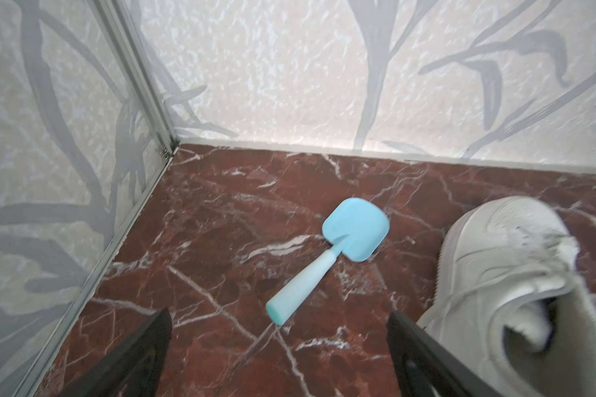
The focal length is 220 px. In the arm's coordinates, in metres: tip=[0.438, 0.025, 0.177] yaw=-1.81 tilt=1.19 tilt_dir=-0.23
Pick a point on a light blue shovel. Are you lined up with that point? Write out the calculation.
Light blue shovel: pixel (325, 264)
Going straight down, the gripper lands at: (276, 374)
Offset right in the picture ≈ 0.060 m
Offset up in the picture ≈ 0.099 m
Picture right, in the arm's axes = (cos(yaw), sin(yaw)) = (cos(-1.81), sin(-1.81)) = (-0.237, -0.972)
Picture up, in the arm's axes = (-sin(yaw), cos(yaw)) = (0.972, -0.237)
Move = offset right × picture right + offset up × picture up = 0.060 × (-0.237, -0.972) + 0.099 × (0.972, -0.237) = (0.082, -0.082) m
Goal = tip + move = (0.438, 0.025) + (0.082, -0.082) = (0.520, -0.057) m
Distance to move = √(0.082² + (-0.082)²) = 0.116 m
Lined up (within 0.02 m)? 0.116 ≥ 0.02, so no
